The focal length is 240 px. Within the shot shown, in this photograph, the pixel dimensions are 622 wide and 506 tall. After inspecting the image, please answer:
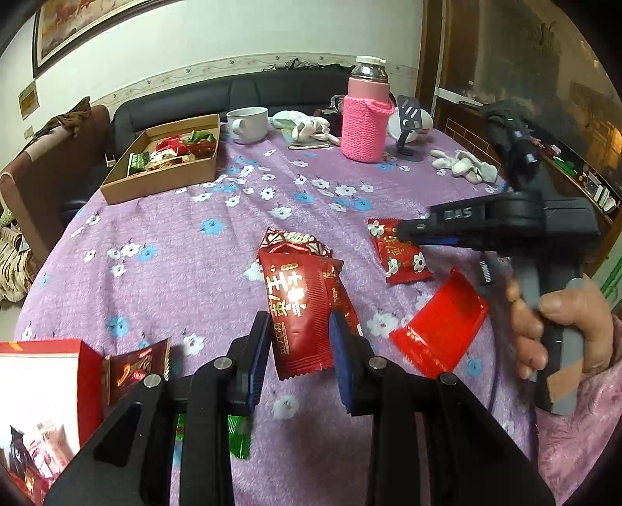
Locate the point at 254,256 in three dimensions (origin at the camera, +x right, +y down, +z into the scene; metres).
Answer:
(-0.043, 0.001, 0.229)

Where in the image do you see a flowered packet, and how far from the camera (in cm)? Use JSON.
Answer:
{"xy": [402, 258], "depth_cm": 20.4}

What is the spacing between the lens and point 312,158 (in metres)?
0.379

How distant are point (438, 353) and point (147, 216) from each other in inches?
14.01

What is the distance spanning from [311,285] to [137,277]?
7.60 inches

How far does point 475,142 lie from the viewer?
2.791ft

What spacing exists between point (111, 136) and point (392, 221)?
1.678 metres

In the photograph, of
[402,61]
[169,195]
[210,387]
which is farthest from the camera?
[402,61]

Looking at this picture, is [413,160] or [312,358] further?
[413,160]

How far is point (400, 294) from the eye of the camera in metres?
0.200

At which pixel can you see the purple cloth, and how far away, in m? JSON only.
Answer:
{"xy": [163, 248], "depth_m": 0.235}

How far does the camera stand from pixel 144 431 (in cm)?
4.1

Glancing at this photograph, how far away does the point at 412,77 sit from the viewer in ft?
4.350

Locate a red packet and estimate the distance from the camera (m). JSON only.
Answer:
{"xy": [297, 308], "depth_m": 0.115}

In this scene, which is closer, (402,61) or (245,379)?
(245,379)

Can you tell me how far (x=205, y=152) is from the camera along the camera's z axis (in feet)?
1.235

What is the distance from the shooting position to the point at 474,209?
4.28 inches

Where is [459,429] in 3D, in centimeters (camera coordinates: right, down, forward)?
(4.5, 4.9, 4.2)

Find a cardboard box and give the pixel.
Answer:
[167, 163]

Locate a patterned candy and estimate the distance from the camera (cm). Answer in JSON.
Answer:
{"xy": [296, 243], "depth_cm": 21.3}

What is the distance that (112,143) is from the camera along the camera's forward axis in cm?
104.5

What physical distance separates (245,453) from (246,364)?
0.307ft
